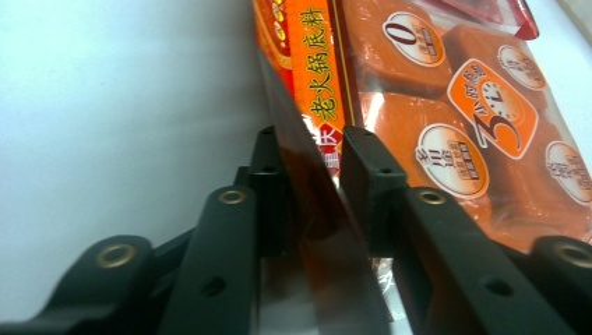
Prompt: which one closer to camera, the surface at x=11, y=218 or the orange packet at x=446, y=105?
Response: the surface at x=11, y=218

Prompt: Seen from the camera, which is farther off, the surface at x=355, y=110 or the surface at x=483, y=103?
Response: the surface at x=483, y=103

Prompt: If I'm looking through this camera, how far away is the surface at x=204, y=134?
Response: around 11.0 cm

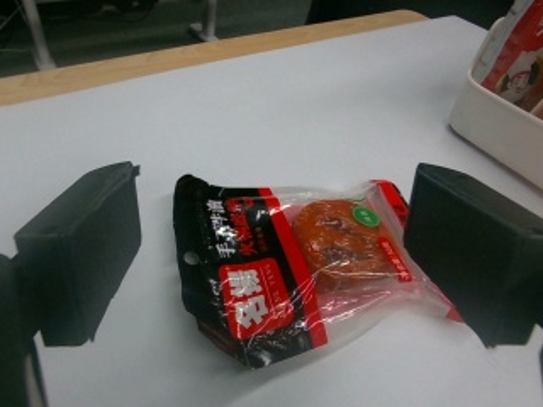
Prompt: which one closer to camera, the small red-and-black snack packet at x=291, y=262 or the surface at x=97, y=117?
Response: the small red-and-black snack packet at x=291, y=262

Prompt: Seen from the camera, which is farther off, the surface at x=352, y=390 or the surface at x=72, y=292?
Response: the surface at x=352, y=390

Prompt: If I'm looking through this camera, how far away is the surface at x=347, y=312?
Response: around 19.0 cm

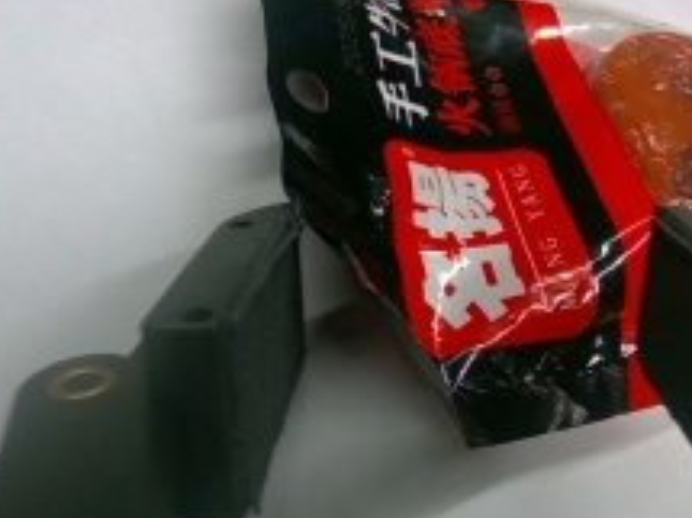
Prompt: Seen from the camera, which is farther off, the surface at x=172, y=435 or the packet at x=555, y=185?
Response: the packet at x=555, y=185

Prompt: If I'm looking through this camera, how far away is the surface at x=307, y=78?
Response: around 12.4 cm

